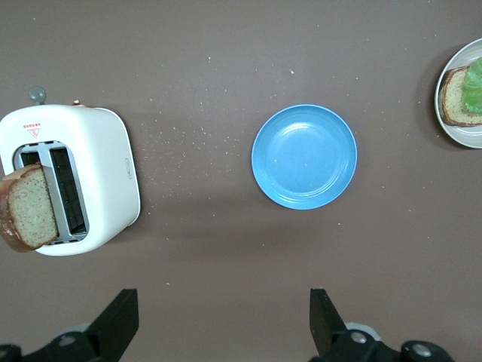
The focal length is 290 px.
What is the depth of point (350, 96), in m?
0.55
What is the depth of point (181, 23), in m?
0.53
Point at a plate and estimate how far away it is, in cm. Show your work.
Location: (303, 157)
Edge pixels: (251, 156), (356, 156)
Span in the image = 356 - 251 = 105 px
Physical span ~ 19.7 cm
Distance = focal length * physical span / span in the image = 290 * 19.7 / 105 = 54.4 cm
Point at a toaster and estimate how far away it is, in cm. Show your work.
Location: (79, 142)
Edge pixels: (54, 105), (88, 250)
Span in the image = sqrt((88 - 54)**2 + (250 - 105)**2) = 149 px
Physical span ~ 21.2 cm
Distance = focal length * physical span / span in the image = 290 * 21.2 / 149 = 41.3 cm
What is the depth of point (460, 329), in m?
0.64
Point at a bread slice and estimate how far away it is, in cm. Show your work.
Location: (27, 218)
Edge pixels: (14, 171), (33, 249)
Span in the image = sqrt((33 - 14)**2 + (249 - 171)**2) = 80 px
Physical span ~ 10.4 cm
Distance = focal length * physical span / span in the image = 290 * 10.4 / 80 = 37.7 cm
